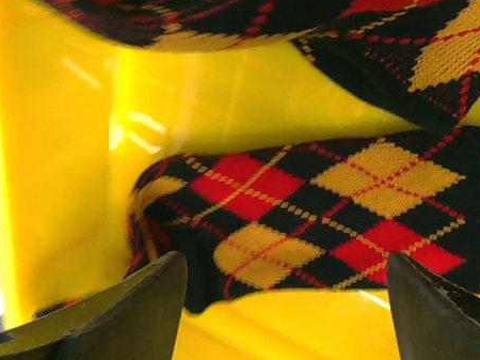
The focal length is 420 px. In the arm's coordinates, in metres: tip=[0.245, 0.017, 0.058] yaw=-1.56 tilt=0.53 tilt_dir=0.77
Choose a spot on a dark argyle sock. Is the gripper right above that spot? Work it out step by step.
Dark argyle sock: pixel (418, 25)
Spot straight below the gripper: (323, 206)
Error right in the image ≈ 0.035 m
Error up in the image ≈ 0.078 m
Image right, in the arm's axes = (cos(yaw), sin(yaw)) = (cos(-1.56), sin(-1.56)) = (0.011, -1.000)
Image up, in the arm's axes = (-sin(yaw), cos(yaw)) = (1.000, 0.011)
Move = error right * image right + error up * image up = 0.035 * (0.011, -1.000) + 0.078 * (1.000, 0.011) = (0.078, -0.034) m
Target = tip + move = (0.245, 0.017) + (0.078, -0.034) = (0.323, -0.017) m
Distance to move = sqrt(0.078^2 + (-0.034)^2) = 0.085 m
Lined up (within 0.02 m)? 0.085 >= 0.02, so no
